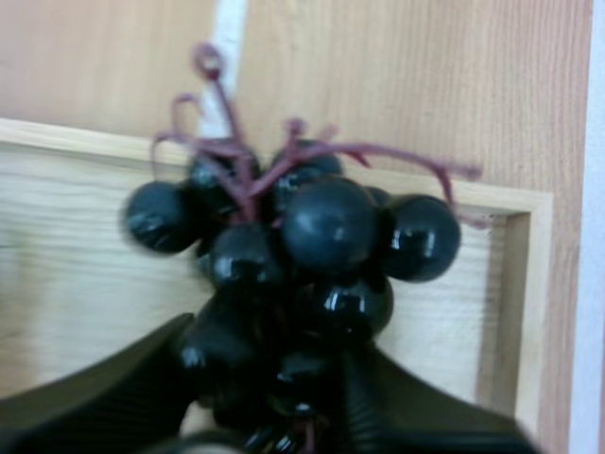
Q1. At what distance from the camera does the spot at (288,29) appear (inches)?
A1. 6.0 inches from the camera.

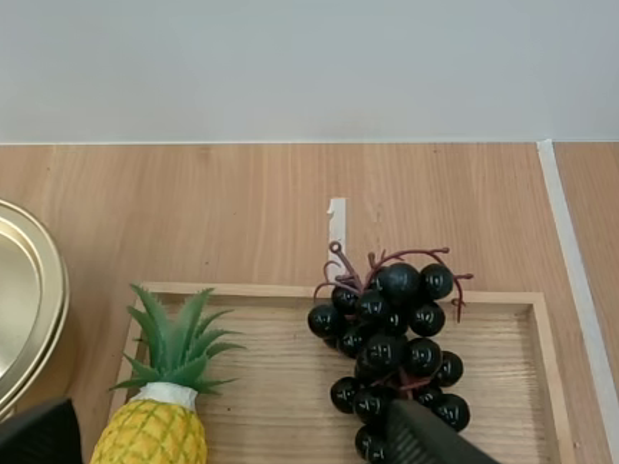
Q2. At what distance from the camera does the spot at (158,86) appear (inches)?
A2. 16.7 inches from the camera.

